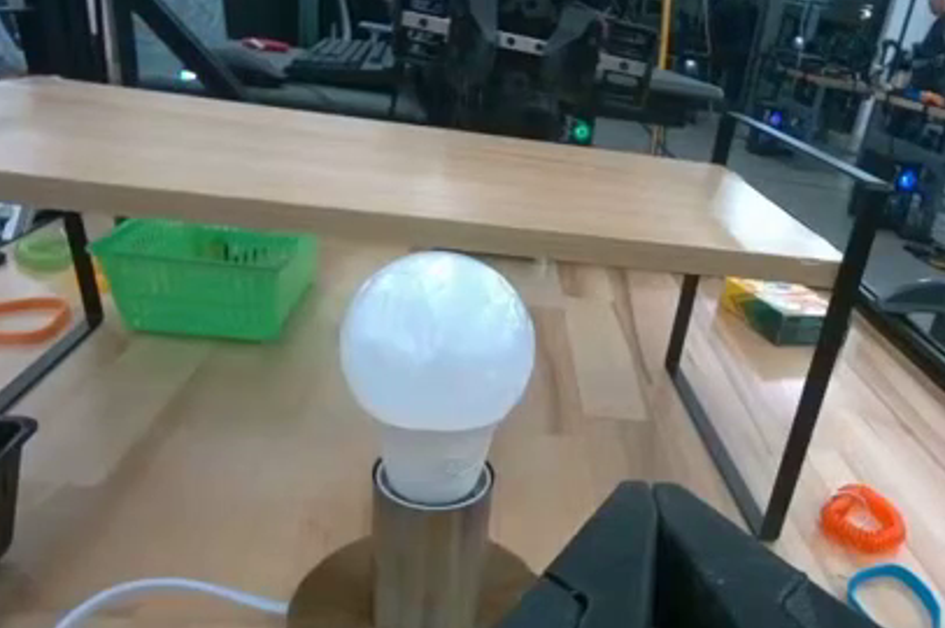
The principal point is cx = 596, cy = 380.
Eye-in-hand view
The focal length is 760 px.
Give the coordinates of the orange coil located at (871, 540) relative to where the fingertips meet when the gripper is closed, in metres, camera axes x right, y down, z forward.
[0.133, 0.063, 0.273]
